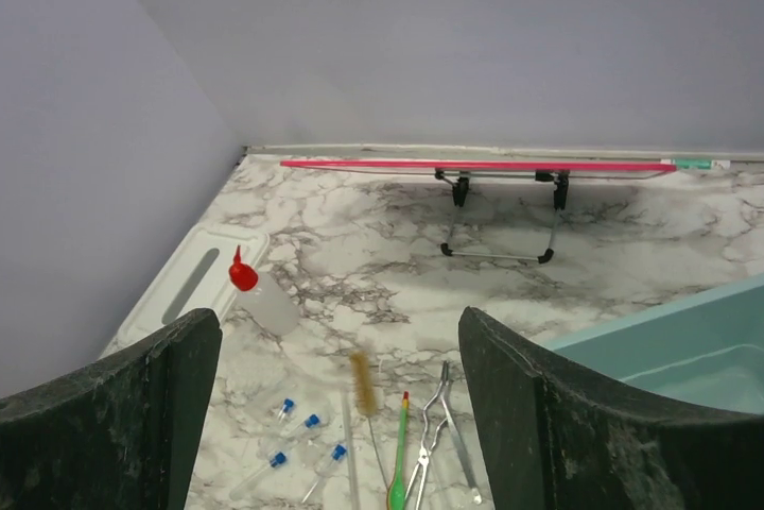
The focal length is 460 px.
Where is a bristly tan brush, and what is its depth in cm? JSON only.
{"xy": [365, 393], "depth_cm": 60.4}
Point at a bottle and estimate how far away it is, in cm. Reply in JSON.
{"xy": [262, 298], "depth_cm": 65.6}
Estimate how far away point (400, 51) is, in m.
0.728
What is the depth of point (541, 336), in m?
0.572
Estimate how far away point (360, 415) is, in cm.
59.7
